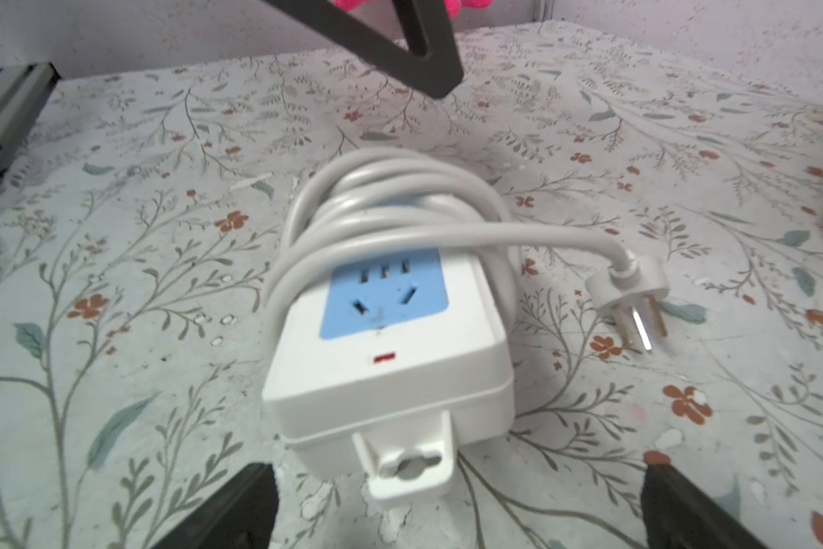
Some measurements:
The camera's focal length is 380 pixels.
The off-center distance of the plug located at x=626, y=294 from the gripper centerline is 68 mm to the right.
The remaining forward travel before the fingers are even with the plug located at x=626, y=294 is 76 mm.
